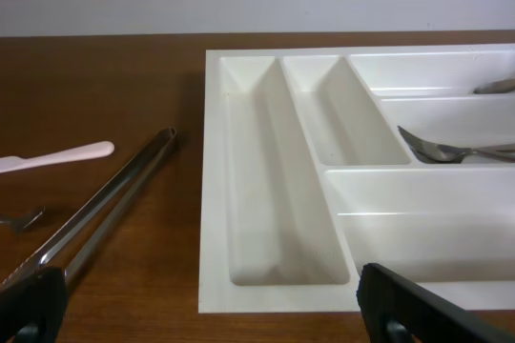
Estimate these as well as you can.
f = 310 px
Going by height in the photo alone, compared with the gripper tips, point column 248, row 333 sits lower.
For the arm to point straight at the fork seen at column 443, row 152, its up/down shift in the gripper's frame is 0.05 m down.
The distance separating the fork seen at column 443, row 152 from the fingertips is 0.34 m.
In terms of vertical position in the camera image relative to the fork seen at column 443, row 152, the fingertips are further down.
